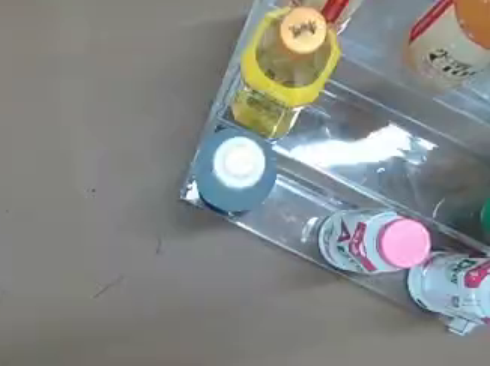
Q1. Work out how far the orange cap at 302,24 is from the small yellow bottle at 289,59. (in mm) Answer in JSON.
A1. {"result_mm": 22}

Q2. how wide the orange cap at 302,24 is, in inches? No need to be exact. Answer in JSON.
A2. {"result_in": 1}

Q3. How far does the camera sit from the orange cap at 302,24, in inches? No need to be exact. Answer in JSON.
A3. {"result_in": 14}

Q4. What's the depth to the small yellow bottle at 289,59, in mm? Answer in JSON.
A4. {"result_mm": 362}

